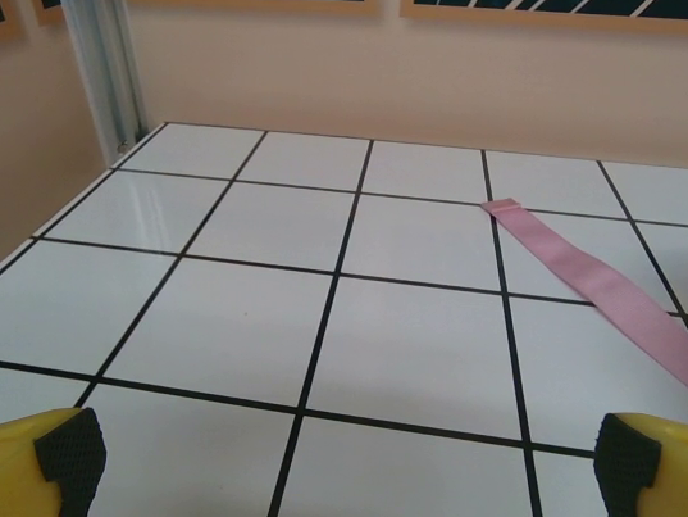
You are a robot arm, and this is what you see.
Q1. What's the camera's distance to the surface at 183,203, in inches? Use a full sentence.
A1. The surface at 183,203 appears at a camera distance of 14.6 inches.

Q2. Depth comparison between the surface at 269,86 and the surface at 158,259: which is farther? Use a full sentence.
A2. Depth comparison of the surface at 269,86 and the surface at 158,259: the farther is the surface at 269,86.

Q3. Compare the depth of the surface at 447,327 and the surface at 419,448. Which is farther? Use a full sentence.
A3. Between the surface at 447,327 and the surface at 419,448, the one lying at greater depth is the surface at 447,327.

